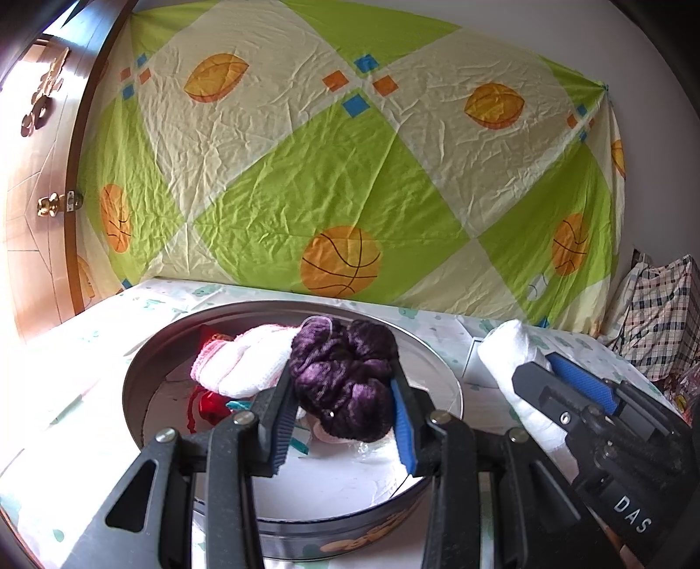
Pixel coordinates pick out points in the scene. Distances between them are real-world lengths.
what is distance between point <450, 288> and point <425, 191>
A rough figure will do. Approx. 0.21m
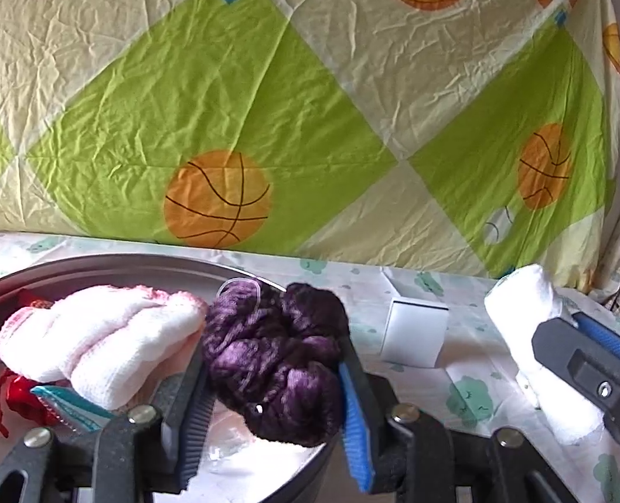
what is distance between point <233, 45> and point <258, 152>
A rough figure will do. Approx. 0.15m
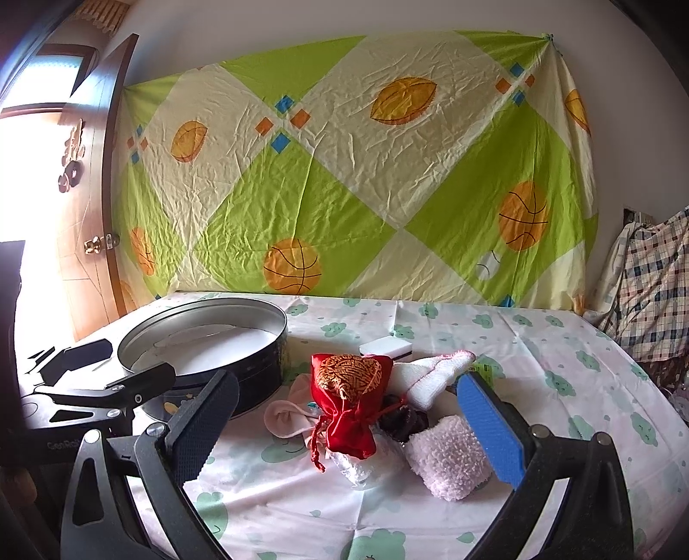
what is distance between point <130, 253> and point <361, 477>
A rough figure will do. Approx. 1.01m
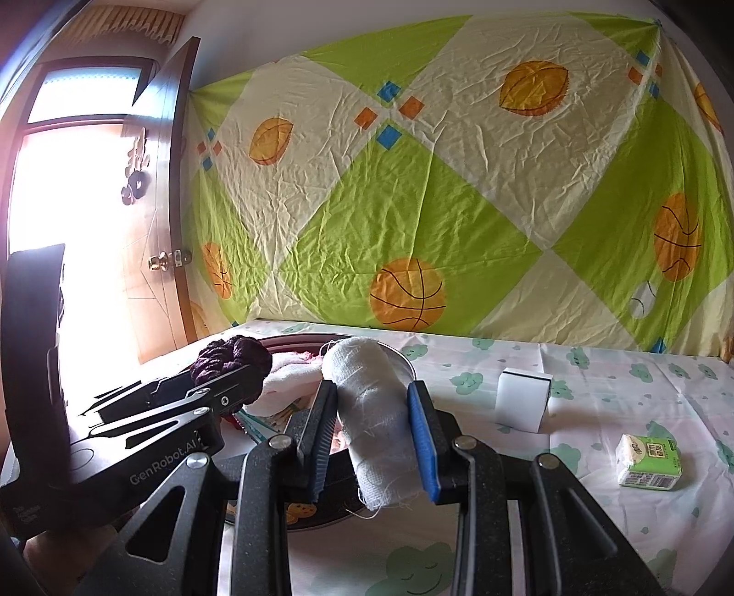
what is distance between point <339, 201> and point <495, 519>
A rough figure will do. Approx. 0.53m
